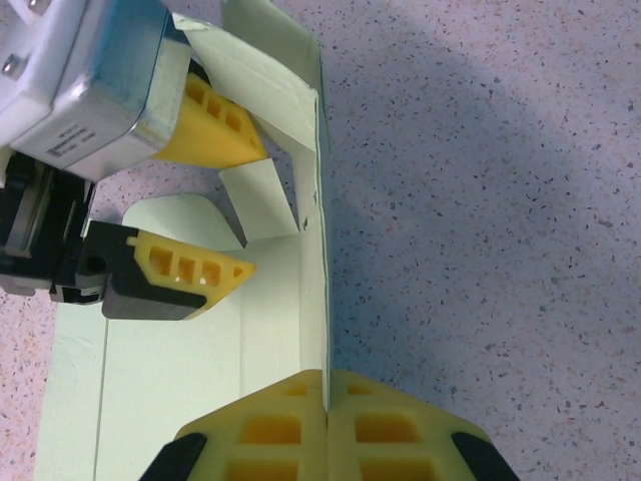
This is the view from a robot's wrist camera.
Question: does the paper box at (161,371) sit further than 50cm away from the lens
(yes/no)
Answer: no

